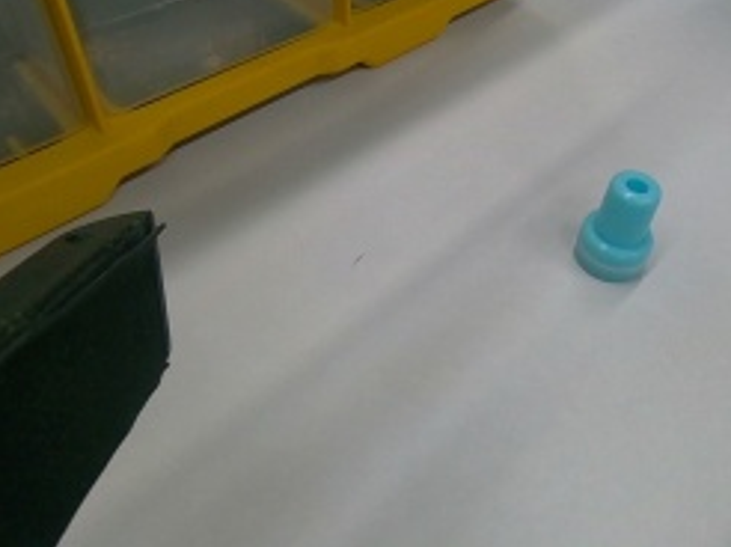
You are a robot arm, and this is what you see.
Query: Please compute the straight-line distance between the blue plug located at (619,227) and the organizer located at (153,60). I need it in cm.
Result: 18.1 cm
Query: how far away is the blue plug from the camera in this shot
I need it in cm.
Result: 22.2 cm
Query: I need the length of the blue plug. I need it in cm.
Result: 4.0 cm
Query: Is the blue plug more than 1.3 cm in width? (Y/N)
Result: Y
